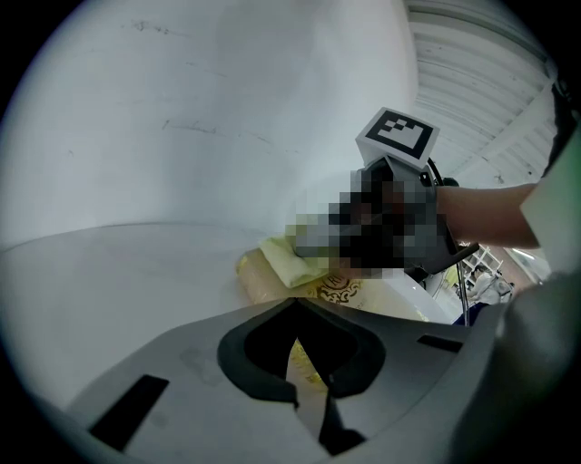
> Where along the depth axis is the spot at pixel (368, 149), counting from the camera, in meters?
Estimated at 0.103 meters.
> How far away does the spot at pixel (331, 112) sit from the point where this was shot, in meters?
Somewhere near 0.332 meters.
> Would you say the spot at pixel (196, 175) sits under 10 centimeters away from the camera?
No.
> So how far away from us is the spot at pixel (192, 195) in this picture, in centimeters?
Close to 21.9 centimeters.
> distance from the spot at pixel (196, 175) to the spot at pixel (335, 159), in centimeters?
It's about 46.9 centimeters.
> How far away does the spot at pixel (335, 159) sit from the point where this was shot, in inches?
Roughly 19.0 inches.
